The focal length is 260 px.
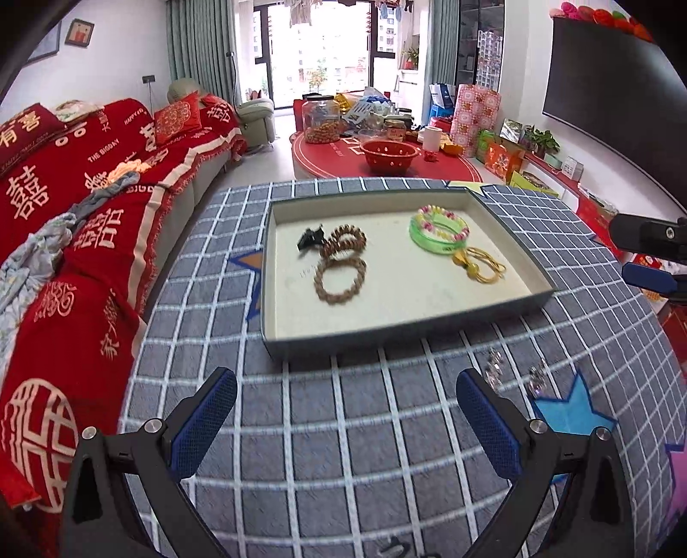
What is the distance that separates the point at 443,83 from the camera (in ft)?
7.646

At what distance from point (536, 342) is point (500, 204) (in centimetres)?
29.4

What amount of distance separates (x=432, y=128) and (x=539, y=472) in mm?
1151

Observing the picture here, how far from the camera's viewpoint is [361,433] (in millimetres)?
168

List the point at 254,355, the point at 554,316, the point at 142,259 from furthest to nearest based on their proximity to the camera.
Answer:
the point at 142,259 > the point at 554,316 > the point at 254,355

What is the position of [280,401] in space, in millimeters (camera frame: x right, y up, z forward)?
(-50, -81, 184)

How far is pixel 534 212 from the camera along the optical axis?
0.396m

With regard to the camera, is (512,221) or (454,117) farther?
(454,117)

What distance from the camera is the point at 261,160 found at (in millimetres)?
2038

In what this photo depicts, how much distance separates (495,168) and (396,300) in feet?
7.752

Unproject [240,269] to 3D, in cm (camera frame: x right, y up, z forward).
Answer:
(-12.0, 2.7, 28.2)

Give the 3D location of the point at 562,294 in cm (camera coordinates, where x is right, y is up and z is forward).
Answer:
(27.5, -0.1, 25.6)

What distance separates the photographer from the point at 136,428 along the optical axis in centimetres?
15.1

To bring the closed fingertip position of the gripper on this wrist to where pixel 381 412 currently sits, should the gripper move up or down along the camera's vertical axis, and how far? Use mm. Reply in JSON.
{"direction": "down", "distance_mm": 52}

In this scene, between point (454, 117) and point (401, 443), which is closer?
point (401, 443)

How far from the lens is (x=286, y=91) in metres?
3.345

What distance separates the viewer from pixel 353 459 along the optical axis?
15.5 centimetres

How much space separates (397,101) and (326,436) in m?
4.821

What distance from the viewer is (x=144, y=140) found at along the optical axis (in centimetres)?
120.4

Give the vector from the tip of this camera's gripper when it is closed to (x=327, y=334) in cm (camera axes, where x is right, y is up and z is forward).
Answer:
(-1.3, 0.7, 5.3)

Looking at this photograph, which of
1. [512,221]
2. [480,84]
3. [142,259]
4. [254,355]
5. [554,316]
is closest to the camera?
[254,355]

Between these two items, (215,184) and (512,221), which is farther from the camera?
(215,184)

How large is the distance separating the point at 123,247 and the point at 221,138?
49.01 inches

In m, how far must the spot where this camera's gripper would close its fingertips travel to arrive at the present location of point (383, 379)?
0.079

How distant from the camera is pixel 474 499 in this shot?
0.127 m

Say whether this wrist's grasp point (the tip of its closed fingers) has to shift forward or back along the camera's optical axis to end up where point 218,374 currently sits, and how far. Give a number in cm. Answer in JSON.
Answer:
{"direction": "back", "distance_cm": 3.4}

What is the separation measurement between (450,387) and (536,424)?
0.132 metres
